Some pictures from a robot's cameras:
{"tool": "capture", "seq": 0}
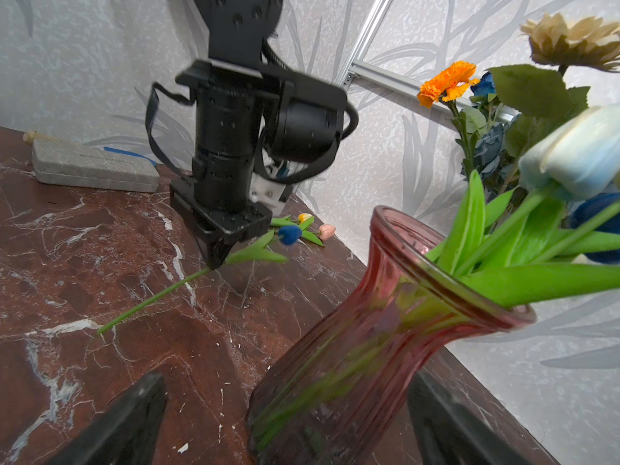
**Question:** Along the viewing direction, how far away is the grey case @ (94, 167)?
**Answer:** Roughly 0.363 m from the viewpoint.

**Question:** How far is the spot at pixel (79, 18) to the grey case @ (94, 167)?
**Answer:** Looks like 0.280 m.

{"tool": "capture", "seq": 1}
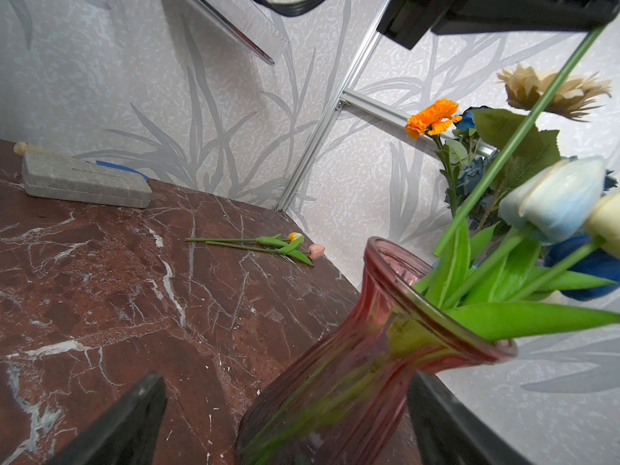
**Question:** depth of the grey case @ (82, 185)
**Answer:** 0.356 m, roughly.

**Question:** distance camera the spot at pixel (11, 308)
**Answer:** 0.209 m, roughly.

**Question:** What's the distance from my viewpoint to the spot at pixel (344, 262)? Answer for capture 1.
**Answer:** Estimated at 0.781 m.

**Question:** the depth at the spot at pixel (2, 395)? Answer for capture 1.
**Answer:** About 0.165 m.

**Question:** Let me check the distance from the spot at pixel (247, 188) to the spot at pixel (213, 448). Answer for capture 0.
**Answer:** Somewhere around 0.215 m.

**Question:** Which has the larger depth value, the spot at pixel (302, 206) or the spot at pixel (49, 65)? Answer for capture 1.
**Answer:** The more distant is the spot at pixel (302, 206).

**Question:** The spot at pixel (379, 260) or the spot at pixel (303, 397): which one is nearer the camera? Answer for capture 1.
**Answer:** That would be the spot at pixel (379, 260).

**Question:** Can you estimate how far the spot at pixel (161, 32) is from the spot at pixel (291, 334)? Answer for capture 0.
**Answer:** About 0.597 m apart.

